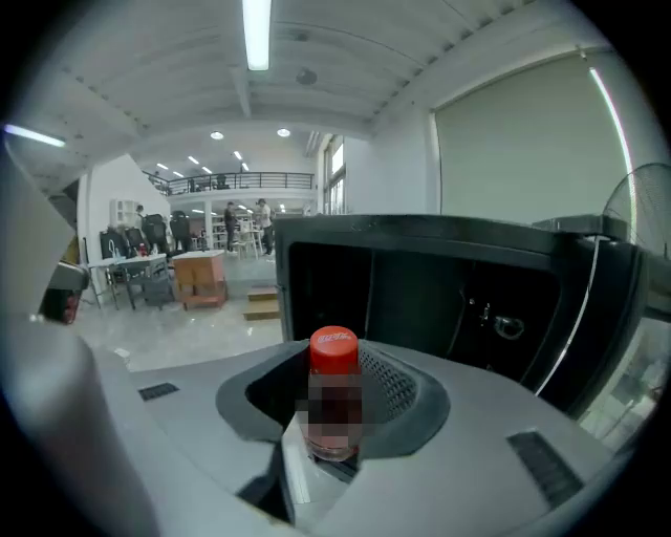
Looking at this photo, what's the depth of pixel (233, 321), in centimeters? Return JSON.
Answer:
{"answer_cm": 163.3}
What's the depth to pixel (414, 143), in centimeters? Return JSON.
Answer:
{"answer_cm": 146.4}
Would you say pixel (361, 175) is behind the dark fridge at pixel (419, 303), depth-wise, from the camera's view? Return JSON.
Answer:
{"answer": true}
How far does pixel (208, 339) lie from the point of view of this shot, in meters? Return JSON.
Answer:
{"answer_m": 1.249}
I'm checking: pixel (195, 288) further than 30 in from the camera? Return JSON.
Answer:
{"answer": true}
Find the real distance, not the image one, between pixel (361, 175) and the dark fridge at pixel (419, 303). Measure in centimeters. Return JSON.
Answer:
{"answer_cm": 296.6}
